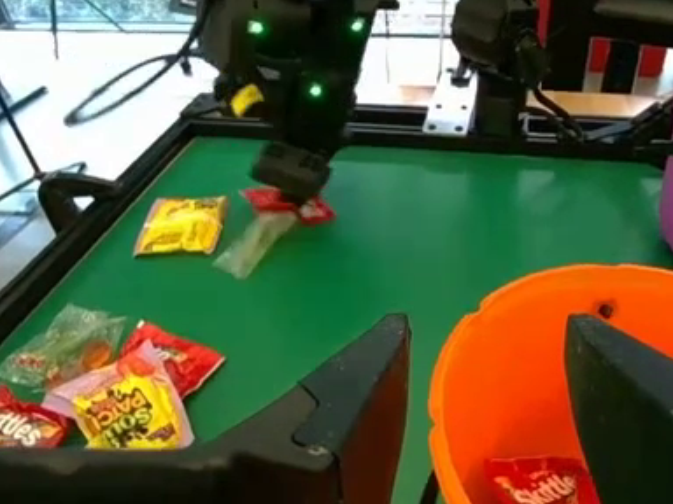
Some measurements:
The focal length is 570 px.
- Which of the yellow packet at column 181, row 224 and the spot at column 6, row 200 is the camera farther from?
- the spot at column 6, row 200
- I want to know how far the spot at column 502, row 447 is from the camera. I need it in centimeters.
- 29.8 centimeters
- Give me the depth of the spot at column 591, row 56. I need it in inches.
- 35.3 inches
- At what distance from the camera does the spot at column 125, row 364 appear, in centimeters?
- 39.3 centimeters
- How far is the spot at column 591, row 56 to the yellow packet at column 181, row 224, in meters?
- 0.733 meters
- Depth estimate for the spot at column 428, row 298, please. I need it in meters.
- 0.446 meters
